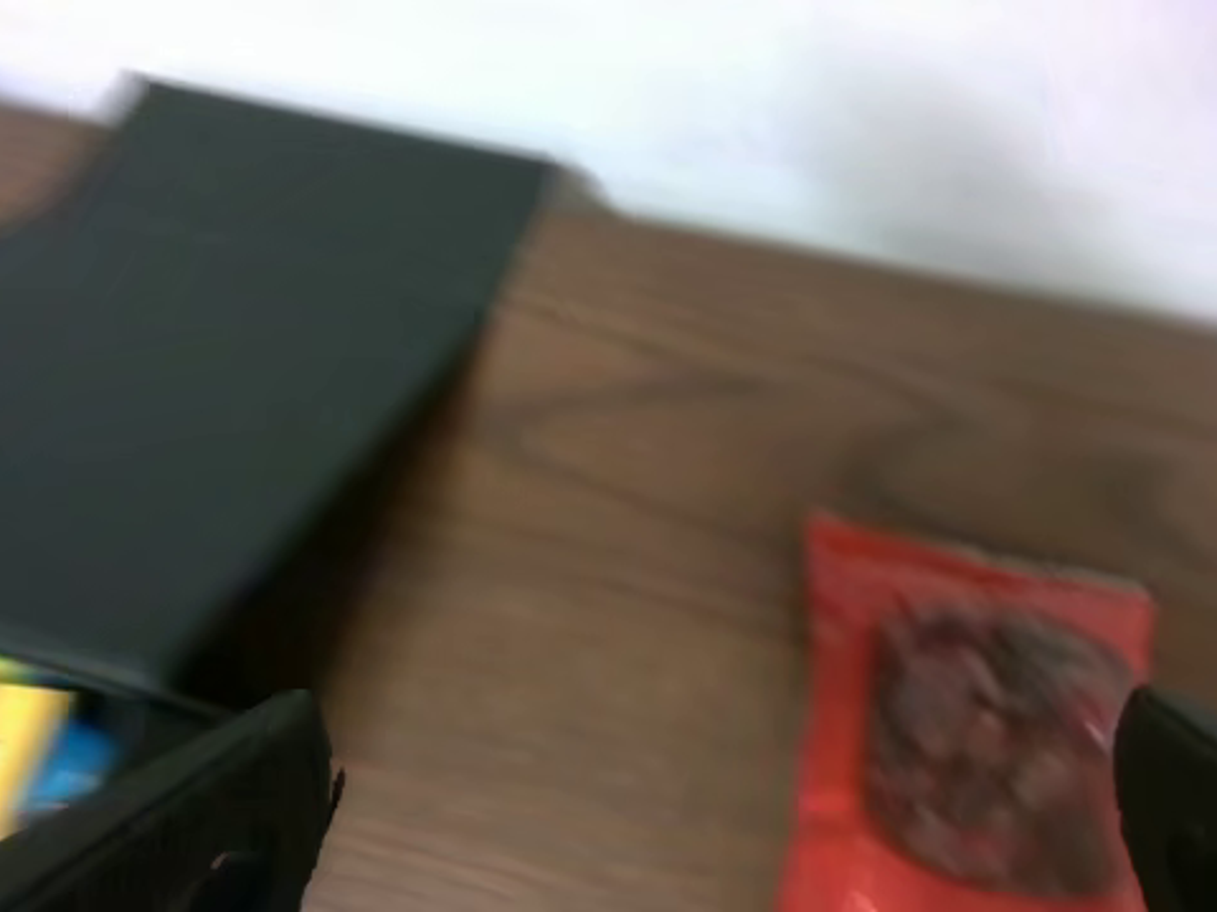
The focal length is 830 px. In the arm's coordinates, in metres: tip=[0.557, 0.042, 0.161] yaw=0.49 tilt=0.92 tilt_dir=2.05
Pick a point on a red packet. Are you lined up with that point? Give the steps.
Red packet: at (979, 649)
Spot straight below the gripper: (704, 838)
Gap right in the image: about 0.079 m
Gap up in the image: about 0.048 m
Image right, in the arm's axes = (cos(yaw), sin(yaw)) = (cos(0.49), sin(0.49)) = (0.882, 0.471)
Image up, in the arm's axes = (-sin(yaw), cos(yaw)) = (-0.471, 0.882)
Move = gap right * image right + gap up * image up = 0.079 * (0.882, 0.471) + 0.048 * (-0.471, 0.882) = (0.047, 0.080) m
Target = tip + move = (0.557, 0.042) + (0.047, 0.080) = (0.604, 0.122) m
Distance to move = sqrt(0.047^2 + 0.080^2) = 0.093 m
Lined up (within 0.02 m)? 0.093 >= 0.02, so no
